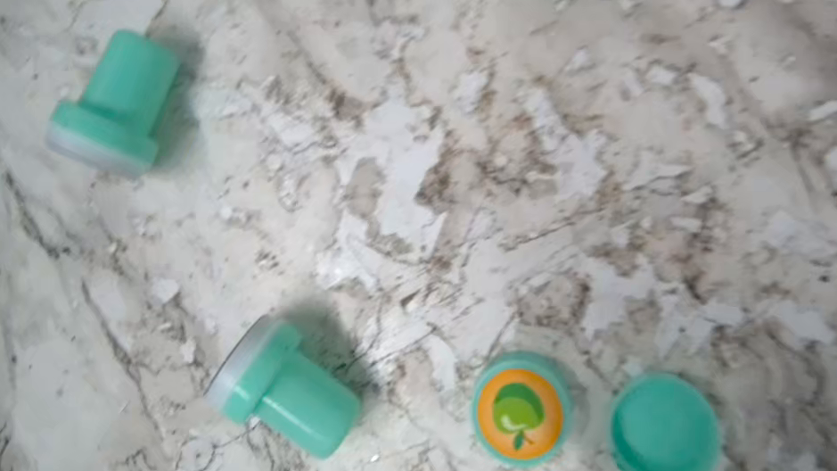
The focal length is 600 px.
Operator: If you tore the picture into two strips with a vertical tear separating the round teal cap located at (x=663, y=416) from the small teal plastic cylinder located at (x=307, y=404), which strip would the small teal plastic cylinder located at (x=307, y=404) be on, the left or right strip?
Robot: left
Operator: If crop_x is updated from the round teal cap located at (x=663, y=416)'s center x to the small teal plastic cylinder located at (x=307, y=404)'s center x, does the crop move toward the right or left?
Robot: left
